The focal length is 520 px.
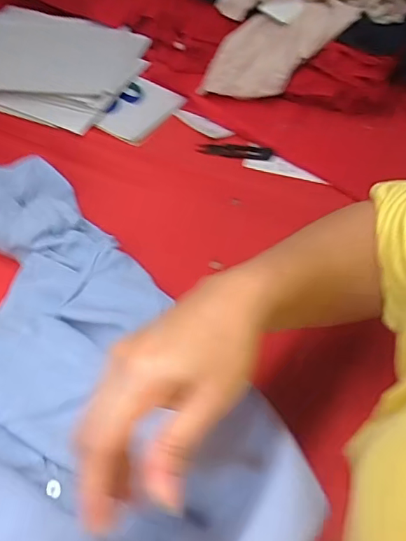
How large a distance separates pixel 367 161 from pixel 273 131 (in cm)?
12.7

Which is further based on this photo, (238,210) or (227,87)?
(227,87)

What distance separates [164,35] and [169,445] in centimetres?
69.7

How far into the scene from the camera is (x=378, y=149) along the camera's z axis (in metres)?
0.700

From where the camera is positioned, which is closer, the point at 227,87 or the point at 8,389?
the point at 8,389

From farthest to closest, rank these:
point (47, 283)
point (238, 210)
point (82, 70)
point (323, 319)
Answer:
1. point (82, 70)
2. point (238, 210)
3. point (47, 283)
4. point (323, 319)

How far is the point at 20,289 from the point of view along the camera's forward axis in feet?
1.657

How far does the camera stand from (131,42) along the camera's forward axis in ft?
2.597

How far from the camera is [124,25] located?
0.799m

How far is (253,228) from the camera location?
0.619 m

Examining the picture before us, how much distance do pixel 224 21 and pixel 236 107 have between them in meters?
0.134

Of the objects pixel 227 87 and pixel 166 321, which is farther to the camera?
pixel 227 87

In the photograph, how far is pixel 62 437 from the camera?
435mm

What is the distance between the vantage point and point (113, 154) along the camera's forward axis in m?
0.658

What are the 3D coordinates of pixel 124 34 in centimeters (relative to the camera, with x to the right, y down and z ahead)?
(-12.5, -37.8, 79.1)

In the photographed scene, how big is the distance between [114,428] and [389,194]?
0.275 metres

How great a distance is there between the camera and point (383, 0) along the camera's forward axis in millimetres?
754

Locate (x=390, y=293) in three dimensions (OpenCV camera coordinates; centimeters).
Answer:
(13.2, 1.5, 39.0)

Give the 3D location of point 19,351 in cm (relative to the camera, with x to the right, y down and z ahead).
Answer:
(-16.9, 7.4, 47.2)

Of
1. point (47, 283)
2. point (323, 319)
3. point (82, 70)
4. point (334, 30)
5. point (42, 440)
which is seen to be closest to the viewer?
point (323, 319)

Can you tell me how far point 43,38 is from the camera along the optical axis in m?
0.797

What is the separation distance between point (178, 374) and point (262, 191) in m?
0.429

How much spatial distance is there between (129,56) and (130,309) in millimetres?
468
